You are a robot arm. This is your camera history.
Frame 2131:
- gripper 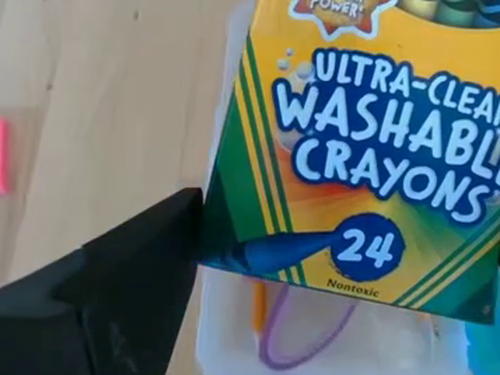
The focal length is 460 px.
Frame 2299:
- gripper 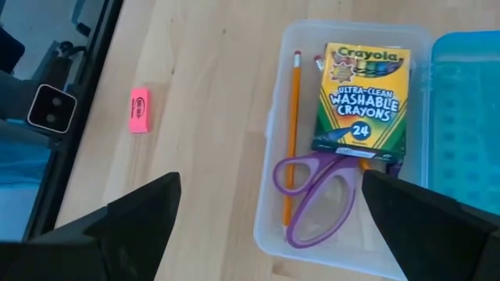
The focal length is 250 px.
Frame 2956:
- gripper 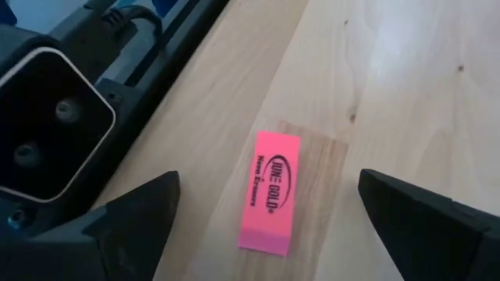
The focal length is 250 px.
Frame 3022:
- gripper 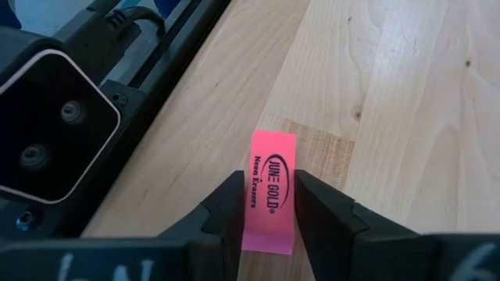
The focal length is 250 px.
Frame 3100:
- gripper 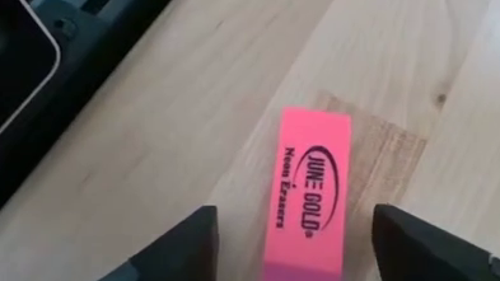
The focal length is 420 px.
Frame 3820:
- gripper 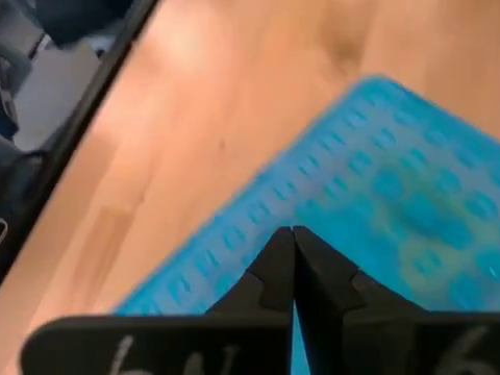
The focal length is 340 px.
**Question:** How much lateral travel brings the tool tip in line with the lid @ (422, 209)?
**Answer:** Right: 0.06 m.

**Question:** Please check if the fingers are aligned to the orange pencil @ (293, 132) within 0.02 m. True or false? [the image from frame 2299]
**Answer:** False.

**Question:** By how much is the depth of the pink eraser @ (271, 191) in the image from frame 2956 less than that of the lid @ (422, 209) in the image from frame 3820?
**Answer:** 0.05 m.

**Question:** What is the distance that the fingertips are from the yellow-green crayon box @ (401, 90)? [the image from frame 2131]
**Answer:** 0.03 m.

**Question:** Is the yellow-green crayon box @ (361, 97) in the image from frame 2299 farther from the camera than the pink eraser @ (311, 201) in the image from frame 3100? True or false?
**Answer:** True.

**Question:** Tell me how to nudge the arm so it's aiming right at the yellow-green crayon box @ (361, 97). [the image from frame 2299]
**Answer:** Right: 0.08 m / up: 0.02 m.

